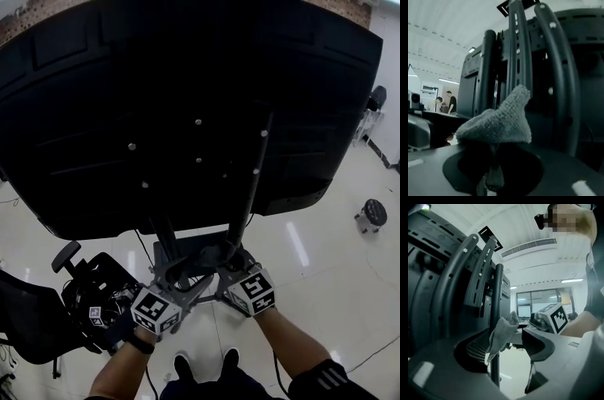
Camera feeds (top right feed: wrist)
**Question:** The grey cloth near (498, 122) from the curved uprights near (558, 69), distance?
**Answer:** 133 millimetres

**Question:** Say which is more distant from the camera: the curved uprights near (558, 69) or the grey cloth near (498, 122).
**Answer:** the curved uprights

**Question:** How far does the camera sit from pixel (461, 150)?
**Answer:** 58 millimetres

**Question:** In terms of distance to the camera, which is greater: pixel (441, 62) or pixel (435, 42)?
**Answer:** pixel (441, 62)

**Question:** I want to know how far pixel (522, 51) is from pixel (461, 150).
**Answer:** 254 millimetres

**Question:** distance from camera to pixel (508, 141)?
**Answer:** 90 millimetres

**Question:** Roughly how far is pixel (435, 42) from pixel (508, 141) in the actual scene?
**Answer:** 2584 millimetres

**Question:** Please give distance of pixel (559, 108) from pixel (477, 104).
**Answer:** 197 millimetres

